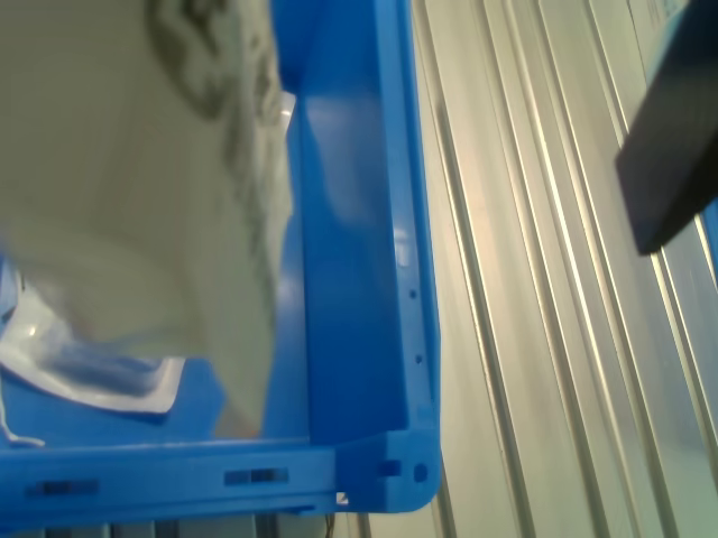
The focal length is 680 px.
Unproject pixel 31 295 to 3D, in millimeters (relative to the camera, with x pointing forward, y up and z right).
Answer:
(279, -14, -132)

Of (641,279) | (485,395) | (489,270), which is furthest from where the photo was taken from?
(641,279)

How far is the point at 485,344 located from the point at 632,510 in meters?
0.110

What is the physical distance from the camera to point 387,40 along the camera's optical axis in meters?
0.241

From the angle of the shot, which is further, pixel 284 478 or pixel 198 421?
pixel 198 421

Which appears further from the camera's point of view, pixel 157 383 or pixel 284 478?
pixel 157 383

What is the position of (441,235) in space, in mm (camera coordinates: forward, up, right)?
(364, 14, 44)

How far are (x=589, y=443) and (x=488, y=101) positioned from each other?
7.82 inches

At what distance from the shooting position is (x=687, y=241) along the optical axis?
416mm

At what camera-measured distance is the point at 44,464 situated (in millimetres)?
209

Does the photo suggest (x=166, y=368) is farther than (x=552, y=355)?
No

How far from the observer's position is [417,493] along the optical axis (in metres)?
0.196

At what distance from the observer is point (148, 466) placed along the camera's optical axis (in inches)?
8.51

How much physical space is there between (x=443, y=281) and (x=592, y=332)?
9.0 cm

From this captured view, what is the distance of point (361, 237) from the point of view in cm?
24.9

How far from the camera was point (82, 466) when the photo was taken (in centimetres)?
21.2

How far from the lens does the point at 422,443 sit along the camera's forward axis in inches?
7.80

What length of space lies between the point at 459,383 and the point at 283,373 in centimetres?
8.9

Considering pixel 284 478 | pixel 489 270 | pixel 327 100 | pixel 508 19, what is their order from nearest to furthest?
pixel 284 478
pixel 327 100
pixel 489 270
pixel 508 19

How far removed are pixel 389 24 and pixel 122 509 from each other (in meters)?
0.184

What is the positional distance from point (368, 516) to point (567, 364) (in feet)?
0.439

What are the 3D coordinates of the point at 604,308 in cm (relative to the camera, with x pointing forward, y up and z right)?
(38.2, -2.6, 13.6)

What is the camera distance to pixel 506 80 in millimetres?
413
